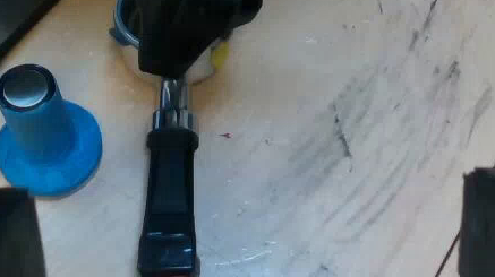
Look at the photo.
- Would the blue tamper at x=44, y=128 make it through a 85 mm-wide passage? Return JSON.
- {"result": true}
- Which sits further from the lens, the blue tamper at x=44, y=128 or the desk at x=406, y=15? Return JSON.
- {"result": "desk"}
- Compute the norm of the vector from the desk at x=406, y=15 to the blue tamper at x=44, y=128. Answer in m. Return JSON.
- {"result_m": 0.219}
